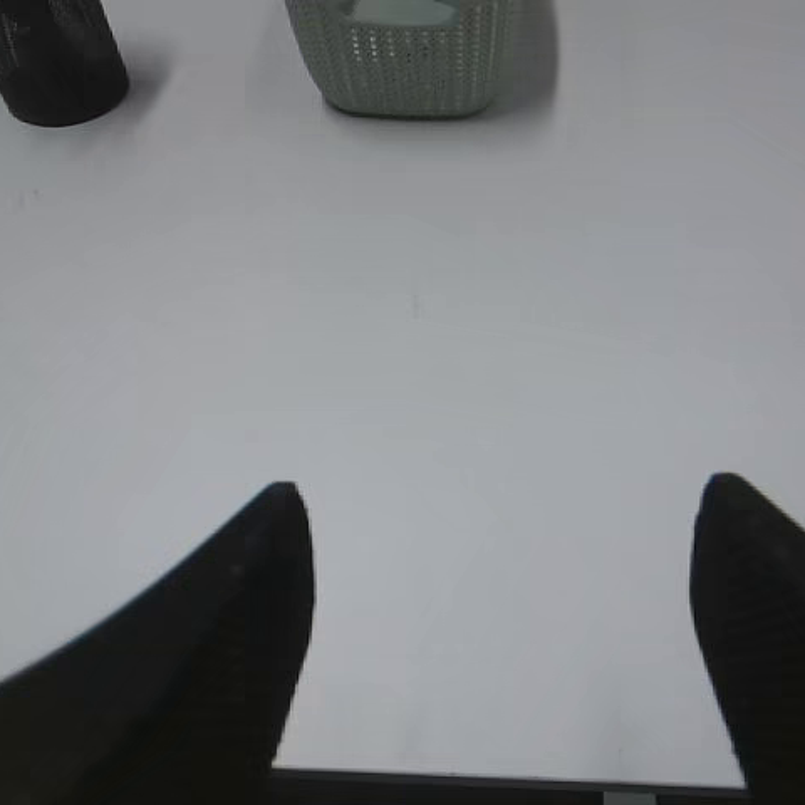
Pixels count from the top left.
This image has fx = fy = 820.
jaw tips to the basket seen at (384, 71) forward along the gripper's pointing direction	441 millimetres
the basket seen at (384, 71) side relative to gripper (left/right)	Left
